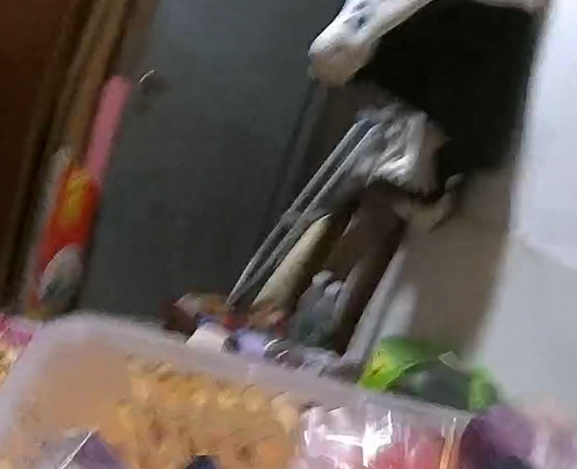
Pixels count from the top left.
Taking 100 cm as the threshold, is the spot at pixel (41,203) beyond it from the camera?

yes

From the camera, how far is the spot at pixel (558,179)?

Roughly 112.6 cm.

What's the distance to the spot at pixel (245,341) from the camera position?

I'd say 154.3 cm.

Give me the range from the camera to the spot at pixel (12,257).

The depth is 226.7 cm.

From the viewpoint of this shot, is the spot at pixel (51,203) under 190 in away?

yes

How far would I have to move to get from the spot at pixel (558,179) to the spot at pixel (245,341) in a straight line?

It's about 86.2 cm.

